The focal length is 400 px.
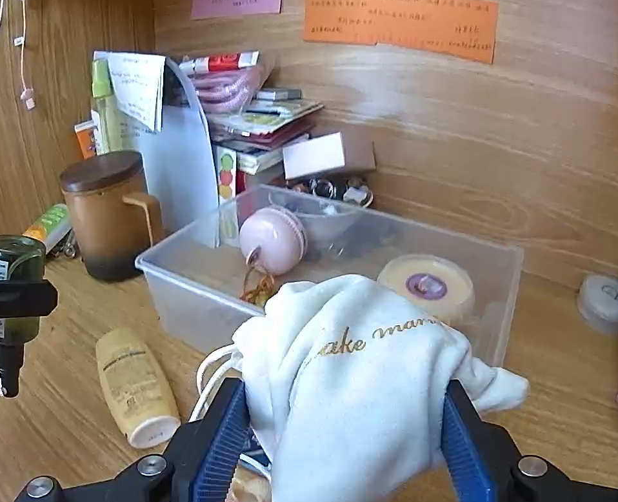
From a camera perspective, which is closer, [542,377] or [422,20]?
[542,377]

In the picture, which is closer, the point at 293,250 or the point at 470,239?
the point at 470,239

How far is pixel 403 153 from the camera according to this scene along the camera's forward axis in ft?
1.36

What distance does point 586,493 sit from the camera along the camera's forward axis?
0.06m

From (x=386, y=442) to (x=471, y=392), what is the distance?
0.131 feet

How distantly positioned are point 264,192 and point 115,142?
205mm

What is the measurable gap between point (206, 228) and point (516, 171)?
0.30 metres

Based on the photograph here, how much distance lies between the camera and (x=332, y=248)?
38.1cm

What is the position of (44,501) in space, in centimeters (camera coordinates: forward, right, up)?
(5.4, -5.4, -4.7)

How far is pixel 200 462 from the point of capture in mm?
73

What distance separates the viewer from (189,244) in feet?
1.07

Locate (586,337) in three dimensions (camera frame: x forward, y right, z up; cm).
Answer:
(30.3, 26.1, -7.6)

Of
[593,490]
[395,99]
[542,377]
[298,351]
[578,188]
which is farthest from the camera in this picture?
[395,99]

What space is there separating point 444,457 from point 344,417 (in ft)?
0.11

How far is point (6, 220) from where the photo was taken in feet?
1.30

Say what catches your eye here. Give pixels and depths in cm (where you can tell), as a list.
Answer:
- cream-coloured jar [429, 284]: 26.4 cm
- pale yellow bottle [136, 388]: 23.8 cm
- clear plastic box [191, 288]
- pink round macaron-shaped case [273, 239]: 35.2 cm

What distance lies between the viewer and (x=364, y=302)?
12.5cm

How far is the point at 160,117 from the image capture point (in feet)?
1.07
